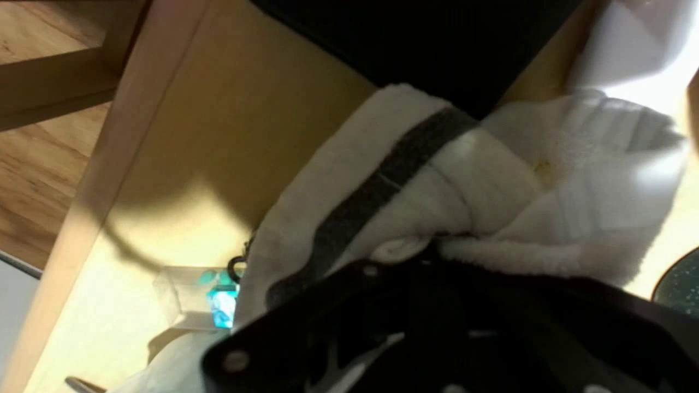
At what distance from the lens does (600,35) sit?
0.163m

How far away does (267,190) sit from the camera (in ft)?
0.745

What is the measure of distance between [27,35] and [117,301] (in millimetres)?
1156

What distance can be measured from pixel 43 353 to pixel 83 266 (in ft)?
0.416

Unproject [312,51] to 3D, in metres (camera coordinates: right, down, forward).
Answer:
(-0.019, -0.067, 0.184)

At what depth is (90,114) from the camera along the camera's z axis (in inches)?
45.75

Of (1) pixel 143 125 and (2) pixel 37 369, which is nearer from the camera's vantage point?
(1) pixel 143 125

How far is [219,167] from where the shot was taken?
221 millimetres

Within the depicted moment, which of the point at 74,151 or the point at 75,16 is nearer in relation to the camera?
the point at 75,16

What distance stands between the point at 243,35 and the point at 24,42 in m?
1.263

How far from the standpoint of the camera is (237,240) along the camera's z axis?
24.9cm

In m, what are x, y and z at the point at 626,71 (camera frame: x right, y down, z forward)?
(0.114, -0.053, 0.168)

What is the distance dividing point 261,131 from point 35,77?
0.337 metres

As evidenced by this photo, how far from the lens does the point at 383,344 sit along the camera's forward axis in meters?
0.122

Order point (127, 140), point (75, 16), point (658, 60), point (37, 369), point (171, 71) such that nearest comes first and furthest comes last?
point (658, 60) < point (171, 71) < point (127, 140) < point (37, 369) < point (75, 16)

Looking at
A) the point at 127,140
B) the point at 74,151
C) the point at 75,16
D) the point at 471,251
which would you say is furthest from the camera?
the point at 74,151

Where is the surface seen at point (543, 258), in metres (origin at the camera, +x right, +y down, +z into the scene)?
(0.054, 0.018, 0.115)

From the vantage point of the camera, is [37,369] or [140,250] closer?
[140,250]

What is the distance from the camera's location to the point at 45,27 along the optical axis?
3.439ft

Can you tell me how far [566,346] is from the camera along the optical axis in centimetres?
8.1

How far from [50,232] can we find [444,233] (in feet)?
5.655

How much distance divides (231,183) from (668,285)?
0.259 metres

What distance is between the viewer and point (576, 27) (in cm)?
16.9
